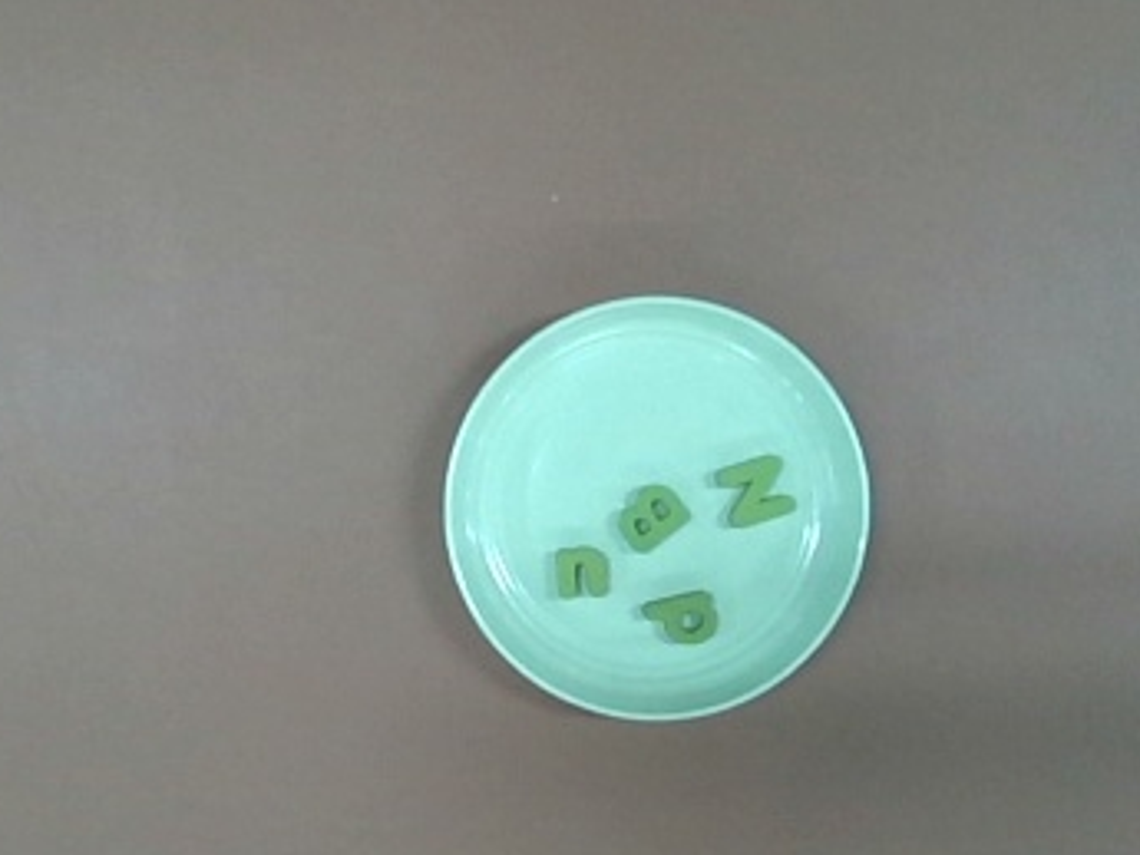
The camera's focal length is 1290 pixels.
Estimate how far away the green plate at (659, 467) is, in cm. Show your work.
Real size ≈ 19.9 cm
Edges: (657, 298), (657, 718)
Size in the image = 718 − 298 = 420 px
Depth = focal length × real size ÷ size in the image = 1290 × 19.9 ÷ 420 = 61.1 cm
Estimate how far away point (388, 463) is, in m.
0.63
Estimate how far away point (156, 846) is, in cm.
63.2
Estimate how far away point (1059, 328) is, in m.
0.63
